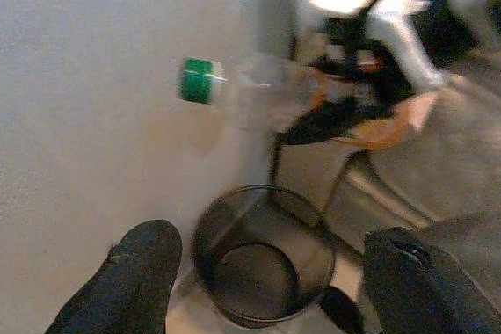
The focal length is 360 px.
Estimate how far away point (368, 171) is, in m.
0.638
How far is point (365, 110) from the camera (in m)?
0.243
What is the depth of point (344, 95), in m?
0.246
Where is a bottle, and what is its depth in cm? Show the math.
Position in the image: (269, 90)
Opposite edges: (180, 87), (323, 95)
Span in pixels = √((323 - 180)² + (95 - 87)²) = 143 px
Physical span ≈ 10.1 cm
Distance = focal length × physical span / span in pixels = 360 × 10.1 / 143 = 25.4 cm
